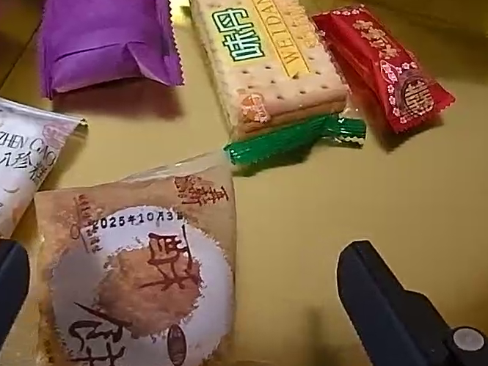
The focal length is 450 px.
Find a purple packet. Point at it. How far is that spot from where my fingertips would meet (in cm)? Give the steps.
Where the fingertips would meet: pixel (181, 236), depth ≈ 13.1 cm
Purple packet: pixel (97, 36), depth ≈ 18.2 cm
Ahead = object depth − fingertip depth = 18.2 − 13.1 = 5.1 cm
Right of the fingertips ≈ -3.5 cm
Down from the fingertips ≈ -6.9 cm
Total distance = √(ahead² + right² + down²) = √(5.1² + (-3.5)² + (-6.9)²) = 9.3 cm
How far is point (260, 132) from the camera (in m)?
0.173
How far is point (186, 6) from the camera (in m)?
0.230
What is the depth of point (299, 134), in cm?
17.4
